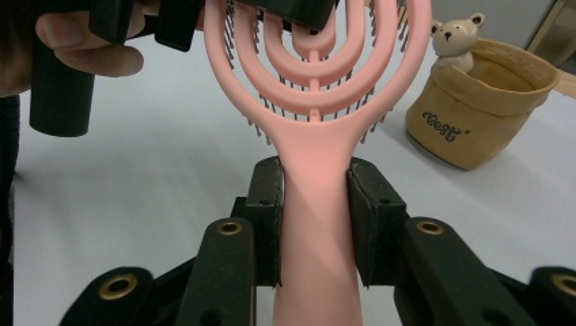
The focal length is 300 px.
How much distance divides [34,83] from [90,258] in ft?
0.38

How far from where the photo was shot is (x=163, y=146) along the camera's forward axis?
27.1 cm

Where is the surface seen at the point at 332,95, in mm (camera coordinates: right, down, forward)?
(12, -19, 82)

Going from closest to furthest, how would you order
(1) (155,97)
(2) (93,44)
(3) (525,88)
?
(2) (93,44) → (3) (525,88) → (1) (155,97)

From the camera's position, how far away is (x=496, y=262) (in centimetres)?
19.1

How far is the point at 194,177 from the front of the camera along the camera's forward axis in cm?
24.4

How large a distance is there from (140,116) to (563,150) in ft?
1.30

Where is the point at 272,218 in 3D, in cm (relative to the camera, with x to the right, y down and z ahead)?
(-0.4, 1.3, 7.0)

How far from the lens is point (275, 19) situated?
8.8 cm

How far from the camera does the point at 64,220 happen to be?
0.22m

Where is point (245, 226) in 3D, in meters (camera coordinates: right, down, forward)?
(-0.010, 0.014, 0.067)

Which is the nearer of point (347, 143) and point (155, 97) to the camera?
point (347, 143)

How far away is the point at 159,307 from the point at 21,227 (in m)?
0.23

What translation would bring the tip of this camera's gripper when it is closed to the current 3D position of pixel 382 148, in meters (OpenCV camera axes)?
(0.076, -0.019, 0.151)

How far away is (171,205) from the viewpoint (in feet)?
0.74

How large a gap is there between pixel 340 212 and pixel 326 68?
0.04m

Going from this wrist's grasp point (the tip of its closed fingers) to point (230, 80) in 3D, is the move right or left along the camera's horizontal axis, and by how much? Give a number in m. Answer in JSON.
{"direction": "left", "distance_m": 0.025}

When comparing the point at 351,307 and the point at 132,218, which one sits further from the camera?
the point at 132,218

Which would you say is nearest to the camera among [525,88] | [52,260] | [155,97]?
[52,260]

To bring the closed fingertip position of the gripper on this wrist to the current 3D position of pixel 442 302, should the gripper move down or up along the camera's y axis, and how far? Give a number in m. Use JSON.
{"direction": "down", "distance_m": 0.017}

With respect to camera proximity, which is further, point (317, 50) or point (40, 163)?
point (40, 163)

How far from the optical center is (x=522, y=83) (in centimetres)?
22.4

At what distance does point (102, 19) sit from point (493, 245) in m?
0.26

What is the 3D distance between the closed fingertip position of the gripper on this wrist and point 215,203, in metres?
0.13

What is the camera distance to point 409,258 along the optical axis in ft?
0.21

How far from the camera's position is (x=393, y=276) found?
7.5cm
